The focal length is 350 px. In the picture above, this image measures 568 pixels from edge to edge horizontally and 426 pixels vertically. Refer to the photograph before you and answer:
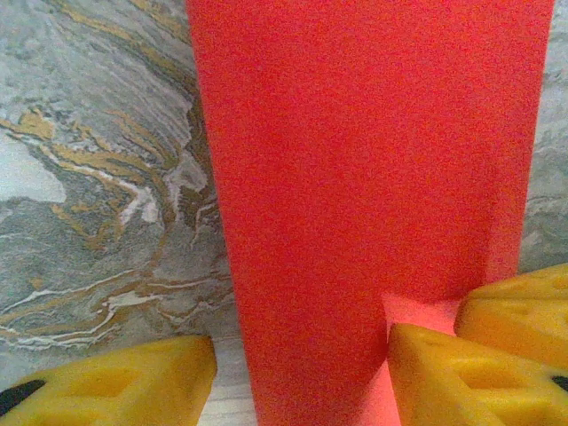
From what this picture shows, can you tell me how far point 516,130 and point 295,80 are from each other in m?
0.062

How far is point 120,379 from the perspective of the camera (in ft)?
0.236

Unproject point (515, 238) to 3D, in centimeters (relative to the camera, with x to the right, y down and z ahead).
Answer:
(6.8, 0.7, 10.4)

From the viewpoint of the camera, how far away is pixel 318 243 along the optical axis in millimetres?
82

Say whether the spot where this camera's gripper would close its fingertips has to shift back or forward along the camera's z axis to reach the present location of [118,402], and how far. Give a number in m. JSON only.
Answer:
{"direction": "back", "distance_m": 0.035}

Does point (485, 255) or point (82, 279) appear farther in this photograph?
point (485, 255)

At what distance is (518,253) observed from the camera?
0.350ft

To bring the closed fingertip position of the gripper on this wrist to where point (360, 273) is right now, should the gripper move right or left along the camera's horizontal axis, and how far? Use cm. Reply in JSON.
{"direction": "right", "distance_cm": 1.7}

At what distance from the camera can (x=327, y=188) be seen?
7.9 cm

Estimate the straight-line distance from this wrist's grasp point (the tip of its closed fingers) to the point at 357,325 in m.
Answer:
0.018

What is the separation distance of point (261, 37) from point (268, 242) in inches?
1.66

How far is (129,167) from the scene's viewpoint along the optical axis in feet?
0.234

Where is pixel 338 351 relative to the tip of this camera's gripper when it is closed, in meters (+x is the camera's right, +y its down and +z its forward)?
(0.012, 0.002, 0.001)

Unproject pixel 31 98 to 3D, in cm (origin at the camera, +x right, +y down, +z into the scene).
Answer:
(-4.7, -2.1, 6.3)

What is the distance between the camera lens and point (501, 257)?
10.4 cm

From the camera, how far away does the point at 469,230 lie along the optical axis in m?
0.096

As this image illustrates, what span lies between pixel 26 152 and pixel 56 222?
0.015m

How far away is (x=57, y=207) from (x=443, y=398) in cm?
8.3

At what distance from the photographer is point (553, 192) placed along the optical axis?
4.10 inches

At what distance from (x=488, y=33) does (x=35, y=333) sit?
124mm

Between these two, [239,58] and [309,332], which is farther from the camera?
[309,332]

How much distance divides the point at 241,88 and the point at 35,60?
0.122ft

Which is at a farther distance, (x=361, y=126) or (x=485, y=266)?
(x=485, y=266)

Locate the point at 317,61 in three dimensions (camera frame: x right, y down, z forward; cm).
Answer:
(0.6, -3.1, 7.0)

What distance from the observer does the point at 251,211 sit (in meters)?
0.076
